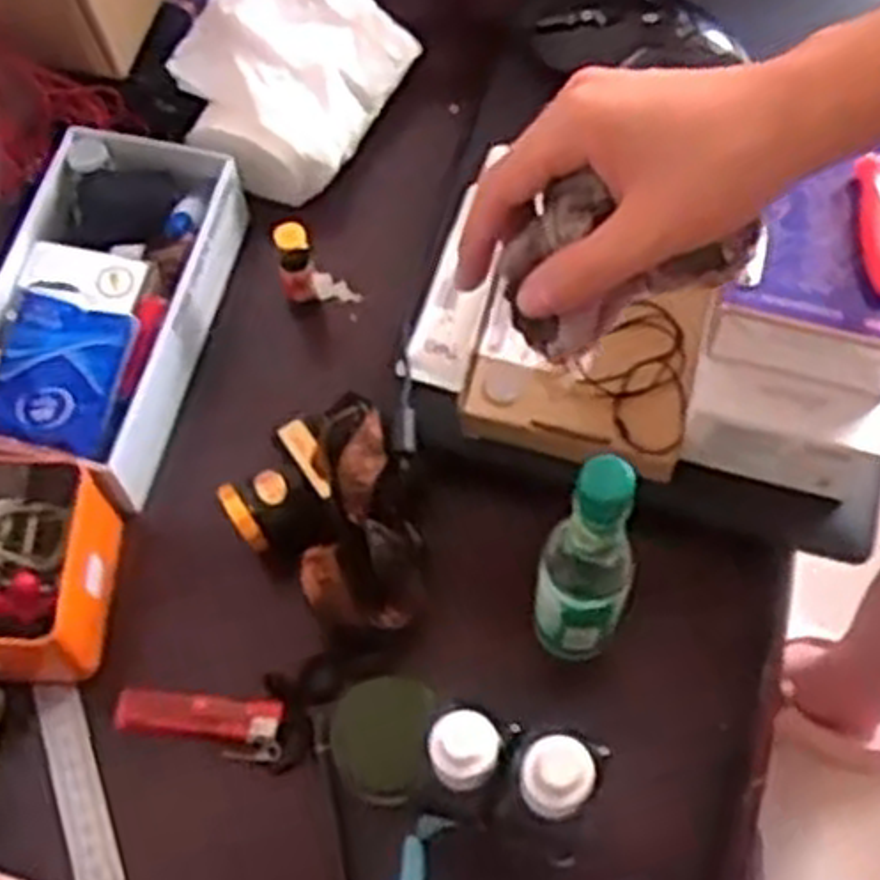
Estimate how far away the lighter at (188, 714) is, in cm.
60.7
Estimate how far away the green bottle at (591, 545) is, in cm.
54.3
